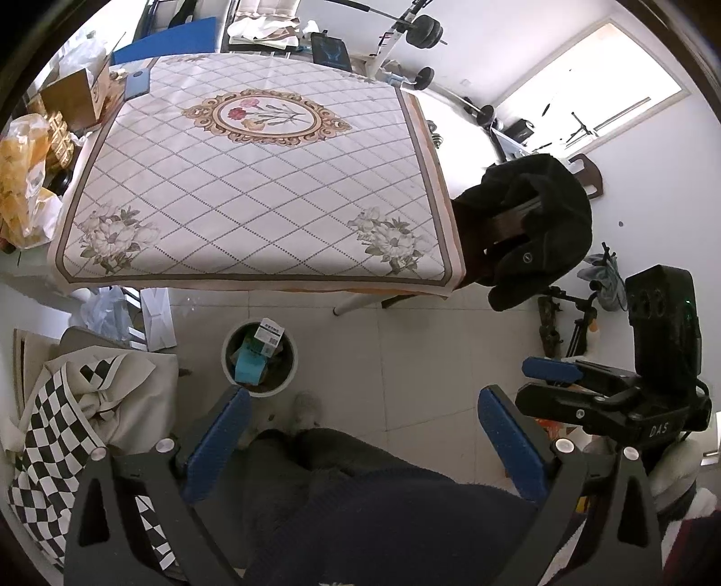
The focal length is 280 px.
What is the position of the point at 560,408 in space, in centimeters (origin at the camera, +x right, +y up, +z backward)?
(10.1, -5.1, -10.8)

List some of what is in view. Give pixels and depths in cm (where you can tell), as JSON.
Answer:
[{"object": "chair", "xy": [531, 226], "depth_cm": 89.4}, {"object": "white carton", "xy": [268, 337], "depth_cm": 78.5}, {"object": "quilted floral cloth", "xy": [252, 180], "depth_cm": 43.5}, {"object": "checkered cloth", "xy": [58, 433]}, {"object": "round white trash bin", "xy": [231, 361], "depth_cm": 80.7}]

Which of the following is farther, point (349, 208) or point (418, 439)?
point (418, 439)

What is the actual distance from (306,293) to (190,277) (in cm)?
81.0

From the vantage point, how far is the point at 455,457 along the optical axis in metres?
1.323

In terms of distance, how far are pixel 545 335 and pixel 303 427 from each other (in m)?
1.949

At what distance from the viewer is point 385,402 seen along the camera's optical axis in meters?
1.239

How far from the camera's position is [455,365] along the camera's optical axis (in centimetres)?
145.2

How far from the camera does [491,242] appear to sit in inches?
44.33

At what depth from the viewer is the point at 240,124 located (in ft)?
1.463

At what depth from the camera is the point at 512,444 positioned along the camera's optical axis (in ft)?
0.233

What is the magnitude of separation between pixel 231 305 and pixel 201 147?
2.497 feet

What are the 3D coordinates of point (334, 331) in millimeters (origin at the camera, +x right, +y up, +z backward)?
(-125, -108, -1218)

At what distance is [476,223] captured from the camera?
3.803ft

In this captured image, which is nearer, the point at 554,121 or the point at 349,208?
the point at 349,208

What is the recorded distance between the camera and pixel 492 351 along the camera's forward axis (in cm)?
160.4

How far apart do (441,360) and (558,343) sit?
4.063 ft

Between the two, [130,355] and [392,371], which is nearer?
[130,355]
